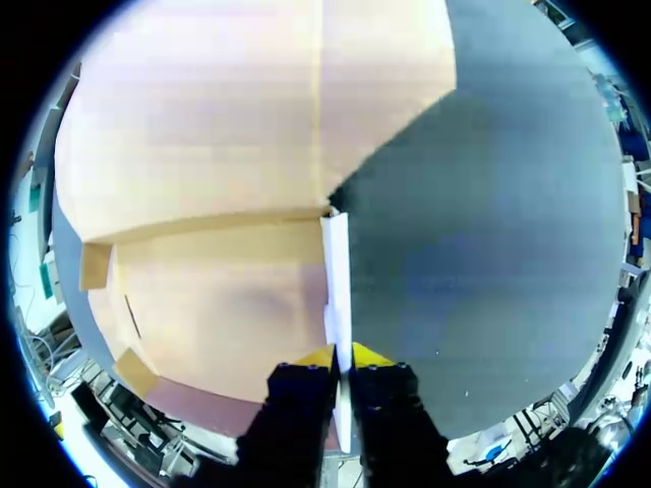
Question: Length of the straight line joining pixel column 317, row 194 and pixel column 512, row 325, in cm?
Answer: 15.8cm

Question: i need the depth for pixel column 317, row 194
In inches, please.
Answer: 3.7in

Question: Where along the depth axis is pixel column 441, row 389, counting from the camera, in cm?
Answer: 12.7cm

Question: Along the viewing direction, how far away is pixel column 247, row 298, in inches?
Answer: 4.4in

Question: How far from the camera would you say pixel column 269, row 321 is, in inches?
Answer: 4.6in

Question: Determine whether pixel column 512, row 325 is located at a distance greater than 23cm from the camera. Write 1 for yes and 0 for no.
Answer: 0

